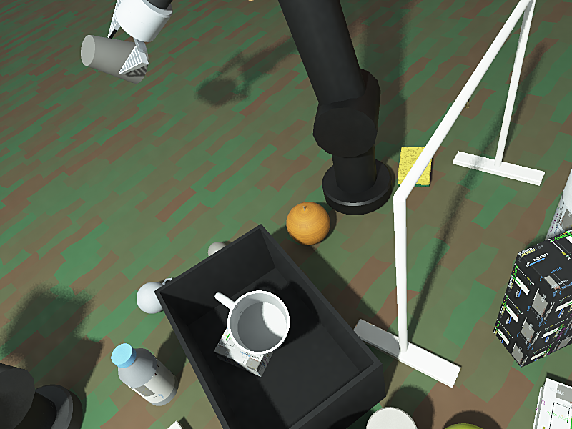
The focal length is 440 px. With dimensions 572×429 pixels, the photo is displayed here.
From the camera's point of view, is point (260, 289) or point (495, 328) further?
point (260, 289)

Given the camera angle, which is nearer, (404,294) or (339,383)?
(404,294)

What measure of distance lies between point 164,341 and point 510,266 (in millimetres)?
595

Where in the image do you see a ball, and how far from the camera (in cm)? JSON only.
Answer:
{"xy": [149, 298], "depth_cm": 76.0}

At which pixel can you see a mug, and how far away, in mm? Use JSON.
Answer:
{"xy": [257, 322], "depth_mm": 679}

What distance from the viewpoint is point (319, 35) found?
61.0 centimetres

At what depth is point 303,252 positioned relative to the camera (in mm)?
819

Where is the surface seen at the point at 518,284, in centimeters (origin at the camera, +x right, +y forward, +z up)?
(28.1, 52.8, -8.5)

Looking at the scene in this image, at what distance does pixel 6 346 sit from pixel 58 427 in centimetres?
25.5

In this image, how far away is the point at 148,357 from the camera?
62.8 centimetres

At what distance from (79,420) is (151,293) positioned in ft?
0.720

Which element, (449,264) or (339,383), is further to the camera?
(449,264)

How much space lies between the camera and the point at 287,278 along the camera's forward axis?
755mm

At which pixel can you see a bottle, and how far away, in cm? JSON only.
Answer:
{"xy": [145, 374], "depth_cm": 61.7}

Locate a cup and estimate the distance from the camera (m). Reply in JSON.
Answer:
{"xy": [110, 57], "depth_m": 0.719}

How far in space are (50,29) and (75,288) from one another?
1478mm

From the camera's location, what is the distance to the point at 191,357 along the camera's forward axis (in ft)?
1.949

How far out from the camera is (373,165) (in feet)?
2.670

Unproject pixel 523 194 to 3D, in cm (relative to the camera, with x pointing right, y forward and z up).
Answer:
(43.6, 80.1, 3.7)

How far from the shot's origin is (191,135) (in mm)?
1141

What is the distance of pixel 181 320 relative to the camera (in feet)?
2.417
